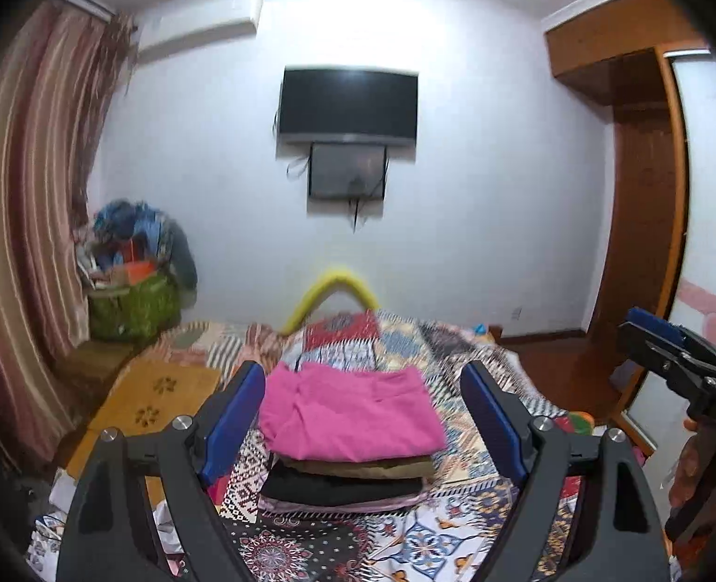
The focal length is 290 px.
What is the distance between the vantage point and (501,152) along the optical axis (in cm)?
147.1

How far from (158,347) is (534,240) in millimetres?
2210

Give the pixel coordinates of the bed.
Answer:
(455, 537)

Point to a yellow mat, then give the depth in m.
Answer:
(151,398), 0.607 m

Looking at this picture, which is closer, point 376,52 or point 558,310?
point 376,52

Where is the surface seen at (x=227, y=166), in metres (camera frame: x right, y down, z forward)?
(-0.726, -0.691, 1.367)

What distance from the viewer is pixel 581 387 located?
1.38 m

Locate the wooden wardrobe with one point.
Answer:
(642,211)

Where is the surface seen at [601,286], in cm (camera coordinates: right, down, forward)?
(202.5, -3.0, 175.0)

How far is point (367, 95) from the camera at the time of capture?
125.4 cm

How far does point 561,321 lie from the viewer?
197.7cm

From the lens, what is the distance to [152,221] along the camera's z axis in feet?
3.93

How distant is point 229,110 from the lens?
1.26 metres

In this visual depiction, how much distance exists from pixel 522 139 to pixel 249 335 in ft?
6.29

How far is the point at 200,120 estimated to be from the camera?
4.108 feet

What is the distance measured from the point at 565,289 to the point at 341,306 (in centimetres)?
177.3

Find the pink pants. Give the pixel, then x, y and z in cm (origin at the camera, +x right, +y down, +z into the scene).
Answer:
[350,415], at (-1.2, 18.4, 39.7)

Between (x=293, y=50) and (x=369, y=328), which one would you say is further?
(x=293, y=50)

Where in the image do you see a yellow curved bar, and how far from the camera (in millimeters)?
(334, 281), 1622 millimeters

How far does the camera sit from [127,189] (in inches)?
51.26

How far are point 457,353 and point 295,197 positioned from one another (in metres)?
1.16

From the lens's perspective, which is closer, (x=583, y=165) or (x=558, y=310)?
(x=583, y=165)
